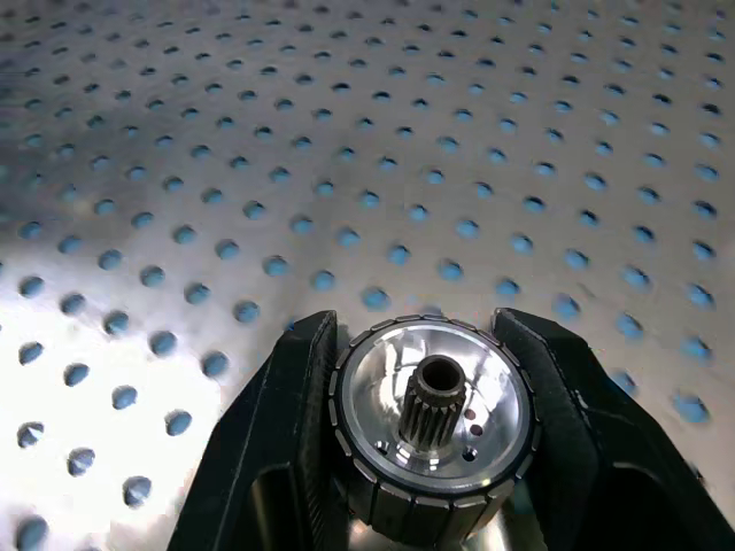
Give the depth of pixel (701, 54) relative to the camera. 17 cm, roughly.
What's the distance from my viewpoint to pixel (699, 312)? Approximately 11 cm.
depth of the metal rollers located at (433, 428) Looks like 7 cm.
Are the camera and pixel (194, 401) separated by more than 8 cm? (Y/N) Y.
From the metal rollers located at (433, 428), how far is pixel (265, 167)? It's about 10 cm.
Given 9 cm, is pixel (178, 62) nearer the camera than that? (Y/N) N.
